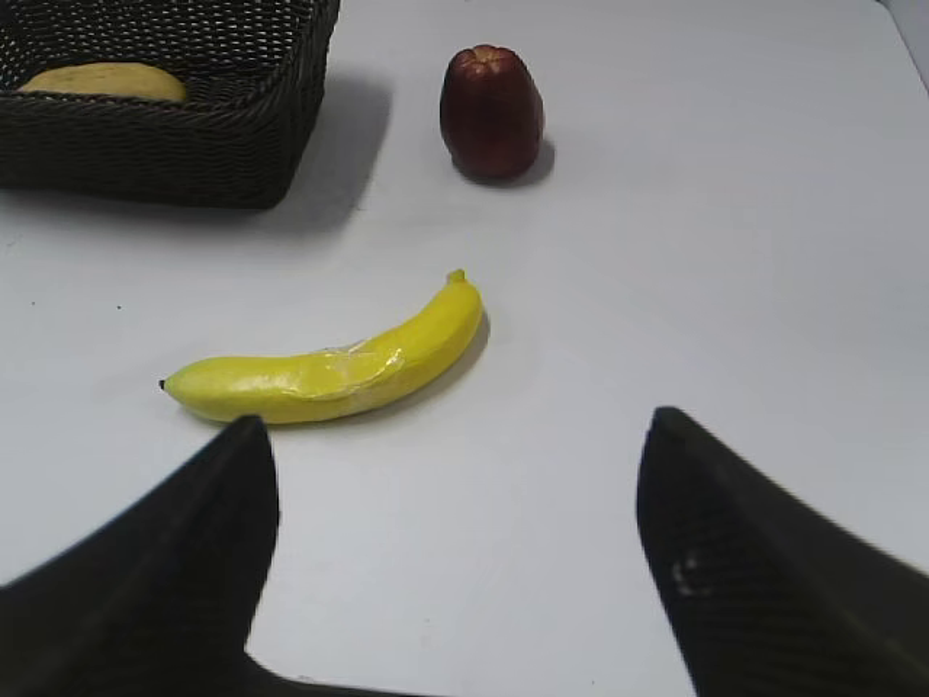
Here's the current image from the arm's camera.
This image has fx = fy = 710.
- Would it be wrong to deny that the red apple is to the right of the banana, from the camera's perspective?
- Yes.
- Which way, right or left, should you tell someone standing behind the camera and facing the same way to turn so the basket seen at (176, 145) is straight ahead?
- Left.
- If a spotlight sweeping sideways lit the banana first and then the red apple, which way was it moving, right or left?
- Right.
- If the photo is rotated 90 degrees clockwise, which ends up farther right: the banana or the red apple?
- The red apple.
